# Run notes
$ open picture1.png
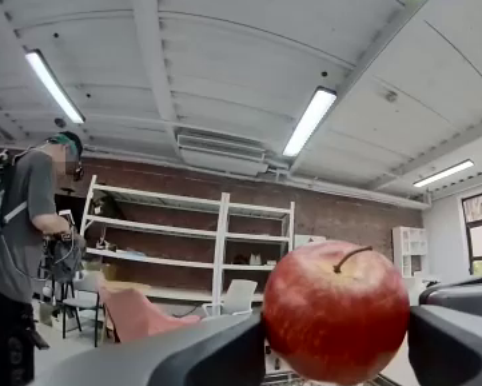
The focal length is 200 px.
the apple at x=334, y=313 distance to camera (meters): 0.07
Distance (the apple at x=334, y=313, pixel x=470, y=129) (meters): 3.07
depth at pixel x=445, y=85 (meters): 1.13
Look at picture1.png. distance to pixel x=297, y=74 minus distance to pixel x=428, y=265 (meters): -1.25
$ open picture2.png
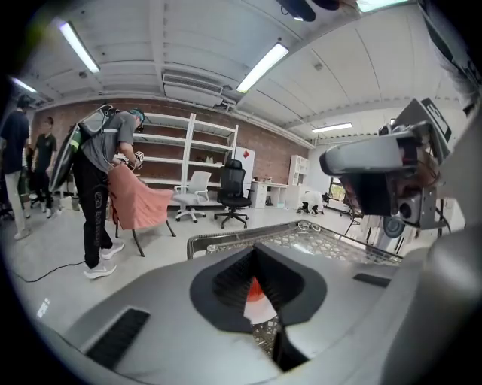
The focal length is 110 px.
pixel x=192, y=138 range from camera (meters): 2.24
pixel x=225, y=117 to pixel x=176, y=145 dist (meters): 1.38
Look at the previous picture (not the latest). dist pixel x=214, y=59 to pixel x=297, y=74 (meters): 0.74
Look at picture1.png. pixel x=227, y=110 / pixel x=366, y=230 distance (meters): 3.17
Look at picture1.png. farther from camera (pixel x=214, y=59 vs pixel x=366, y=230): pixel x=366, y=230
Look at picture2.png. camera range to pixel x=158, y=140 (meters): 1.68
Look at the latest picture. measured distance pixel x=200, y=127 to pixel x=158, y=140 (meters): 0.85
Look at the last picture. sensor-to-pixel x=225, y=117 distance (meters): 2.55
